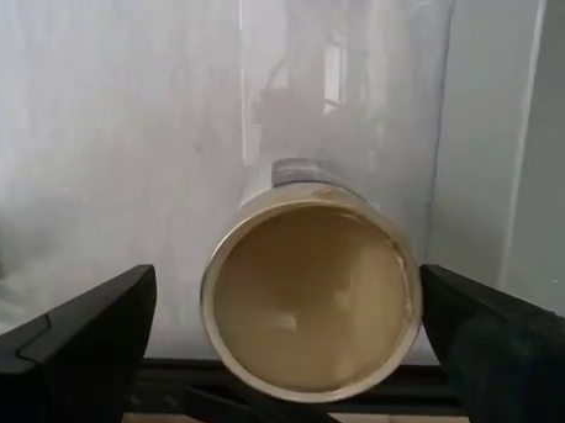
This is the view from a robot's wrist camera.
the tan-lidded jar located at <310, 299> real width	59 mm
the tan-lidded jar located at <310, 299> depth estimate	114 mm
